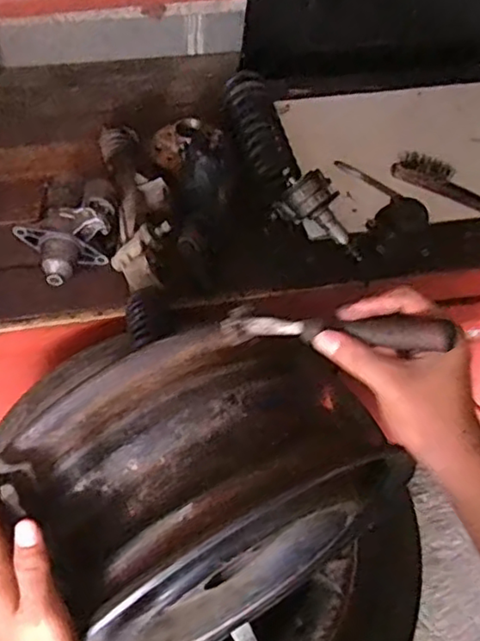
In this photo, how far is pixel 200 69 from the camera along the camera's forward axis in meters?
1.199

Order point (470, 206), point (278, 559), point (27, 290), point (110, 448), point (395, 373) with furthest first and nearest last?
point (470, 206) → point (27, 290) → point (278, 559) → point (110, 448) → point (395, 373)

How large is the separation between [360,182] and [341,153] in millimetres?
126

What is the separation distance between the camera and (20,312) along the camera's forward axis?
2.921ft

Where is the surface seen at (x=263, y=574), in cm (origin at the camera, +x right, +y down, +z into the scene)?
(2.4, 25.8, 63.8)

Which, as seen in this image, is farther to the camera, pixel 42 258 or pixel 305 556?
pixel 42 258

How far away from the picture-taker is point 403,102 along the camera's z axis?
1.234 meters

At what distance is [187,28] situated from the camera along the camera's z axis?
1256mm

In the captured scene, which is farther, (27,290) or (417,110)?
(417,110)

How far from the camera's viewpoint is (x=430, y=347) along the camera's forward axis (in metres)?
0.394

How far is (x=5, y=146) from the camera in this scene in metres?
1.106

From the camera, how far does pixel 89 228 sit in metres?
0.917

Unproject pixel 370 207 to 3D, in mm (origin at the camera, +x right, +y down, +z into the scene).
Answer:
(217, -189, 1050)

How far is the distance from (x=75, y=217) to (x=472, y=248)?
0.652 metres

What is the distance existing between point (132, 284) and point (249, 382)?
1.433 feet

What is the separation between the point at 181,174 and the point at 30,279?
0.961 feet

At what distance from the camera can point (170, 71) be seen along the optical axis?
1169 mm

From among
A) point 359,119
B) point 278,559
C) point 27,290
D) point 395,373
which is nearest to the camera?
point 395,373

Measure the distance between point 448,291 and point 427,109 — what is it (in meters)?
0.411

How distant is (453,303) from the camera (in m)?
1.075

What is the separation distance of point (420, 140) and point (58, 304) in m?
0.753

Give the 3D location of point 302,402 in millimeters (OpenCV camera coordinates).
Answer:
(52, 68, 522)

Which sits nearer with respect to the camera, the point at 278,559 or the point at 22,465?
the point at 22,465
